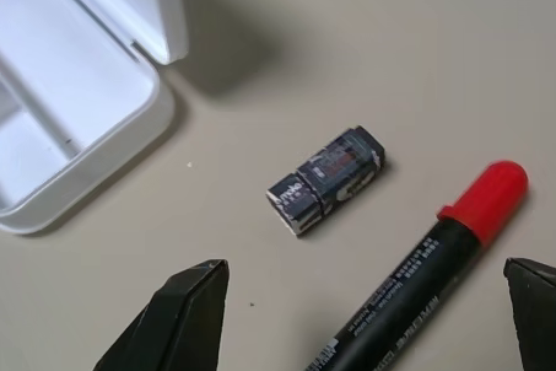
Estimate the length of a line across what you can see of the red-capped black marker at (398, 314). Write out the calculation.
Real size ≈ 1.8 cm
Edge pixels: (375, 294), (417, 331)
Size in pixels = √((417 - 375)² + (331 - 294)²) = 56 px
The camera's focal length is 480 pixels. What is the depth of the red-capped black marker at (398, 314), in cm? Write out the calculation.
Depth = focal length × real size / size in pixels = 480 × 1.8 / 56 = 15.4 cm
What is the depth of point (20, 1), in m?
0.223
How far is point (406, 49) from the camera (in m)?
0.197
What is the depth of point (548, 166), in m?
0.172
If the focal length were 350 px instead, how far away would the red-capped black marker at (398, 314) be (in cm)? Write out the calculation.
Depth = focal length × real size / size in pixels = 350 × 1.8 / 56 = 11.2 cm
